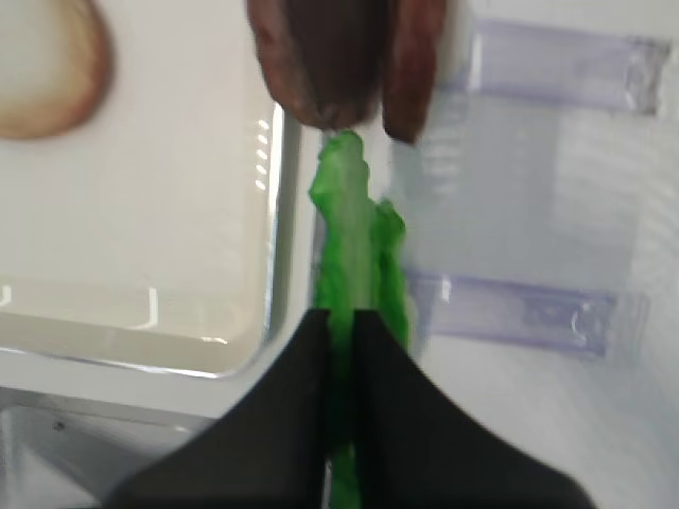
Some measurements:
Camera-to-pixel <550, 118> range? A rough figure will do.
Answer: Approximately 261mm.
Measure how much further back pixel <515, 205> is relative to pixel <389, 133>. A rough figure will do.
Answer: Approximately 74mm.
How far back from the lens is pixel <263, 115>? A rough figure will do.
Answer: Approximately 265mm.
What's the camera depth reading for pixel <204, 358>? A rough figure will do.
Answer: Approximately 287mm.
